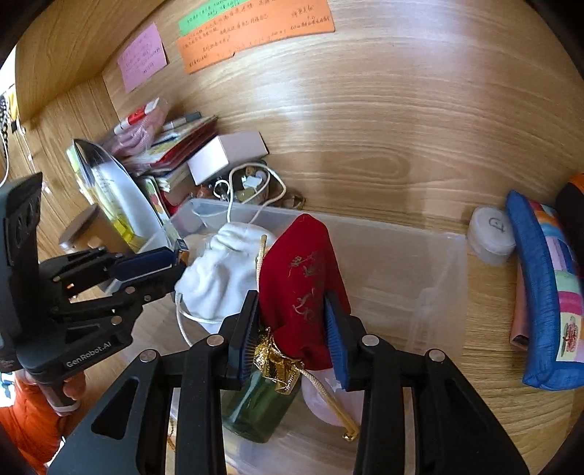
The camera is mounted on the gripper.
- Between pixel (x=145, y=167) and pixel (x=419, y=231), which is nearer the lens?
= pixel (x=419, y=231)
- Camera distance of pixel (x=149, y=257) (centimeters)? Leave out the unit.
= 15.6
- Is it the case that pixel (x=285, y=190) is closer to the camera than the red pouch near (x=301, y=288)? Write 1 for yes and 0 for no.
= 0
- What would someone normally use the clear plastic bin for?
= It is normally used for storing and organising small items.
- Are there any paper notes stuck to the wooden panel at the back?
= Yes, there are.
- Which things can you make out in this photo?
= I can see a black gripper holding a dark red pouch with gold cord, a clear bin with a white bundle and a green item in it, a blue-edged pouch, a round white container, coloured paper notes and a pile of assorted items.
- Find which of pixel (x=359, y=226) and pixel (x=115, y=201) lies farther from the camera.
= pixel (x=115, y=201)
